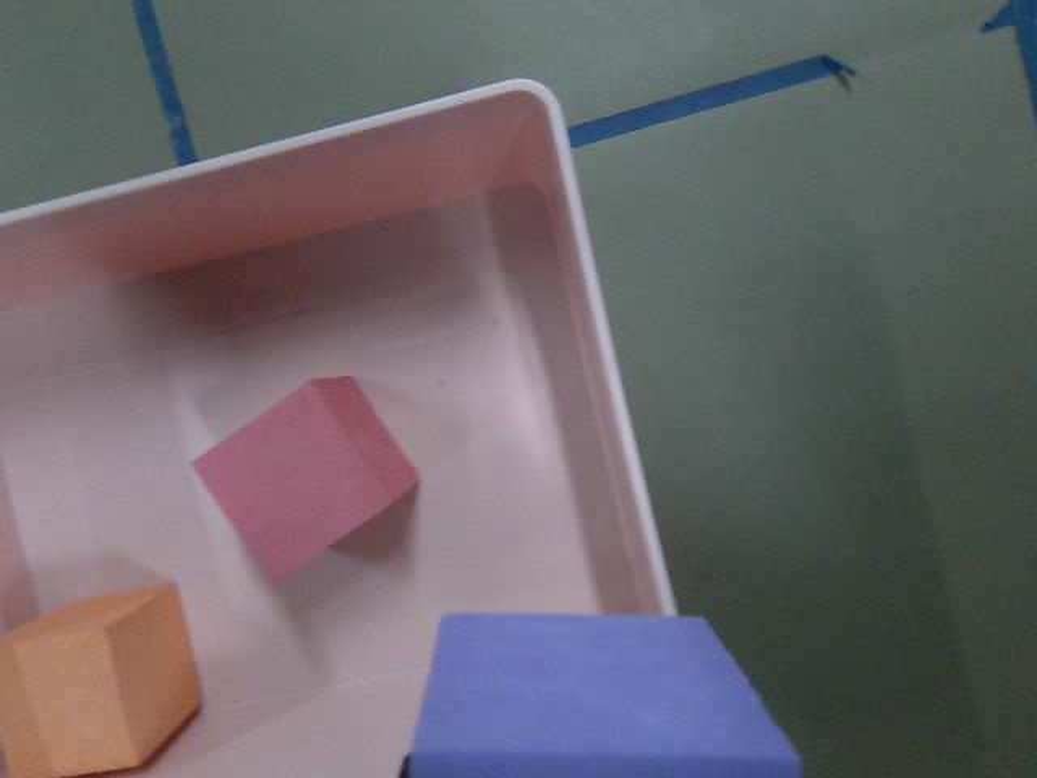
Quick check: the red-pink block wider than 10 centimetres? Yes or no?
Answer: no
